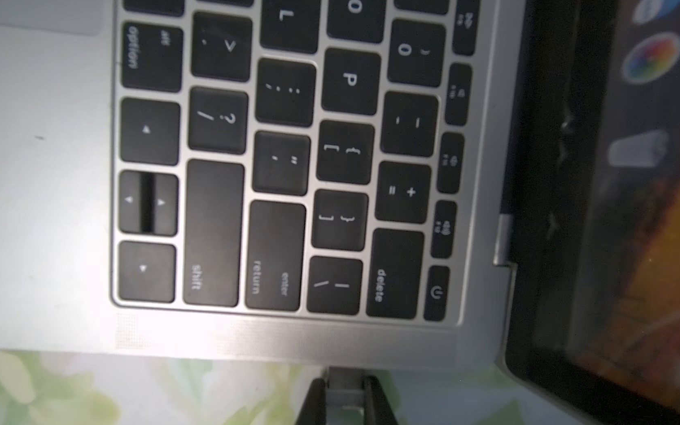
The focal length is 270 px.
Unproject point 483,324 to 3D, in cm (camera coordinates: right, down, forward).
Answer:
(4.8, 3.5, 9.0)

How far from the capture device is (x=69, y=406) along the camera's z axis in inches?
3.41

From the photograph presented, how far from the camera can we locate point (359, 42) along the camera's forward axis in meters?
0.080

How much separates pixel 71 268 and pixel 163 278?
2.6 cm

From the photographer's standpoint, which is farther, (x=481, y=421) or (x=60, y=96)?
(x=481, y=421)

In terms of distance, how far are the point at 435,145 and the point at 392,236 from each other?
2.8cm

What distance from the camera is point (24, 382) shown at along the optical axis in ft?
0.281

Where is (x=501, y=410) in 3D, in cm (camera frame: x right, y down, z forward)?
(5.9, 6.8, 9.6)

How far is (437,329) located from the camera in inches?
3.49

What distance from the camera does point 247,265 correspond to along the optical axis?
8.1 cm

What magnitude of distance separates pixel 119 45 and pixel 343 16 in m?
0.060

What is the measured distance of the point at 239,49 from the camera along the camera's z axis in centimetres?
7.7

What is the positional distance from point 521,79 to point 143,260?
0.122 meters

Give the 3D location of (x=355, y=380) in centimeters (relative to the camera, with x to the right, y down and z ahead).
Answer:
(0.5, 5.3, 9.0)

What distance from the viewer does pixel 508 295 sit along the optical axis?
9.0 centimetres

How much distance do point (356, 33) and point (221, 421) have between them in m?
0.123

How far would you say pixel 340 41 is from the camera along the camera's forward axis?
7.9 centimetres

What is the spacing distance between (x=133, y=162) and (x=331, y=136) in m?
0.055

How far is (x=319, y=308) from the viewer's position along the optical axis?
0.084 metres
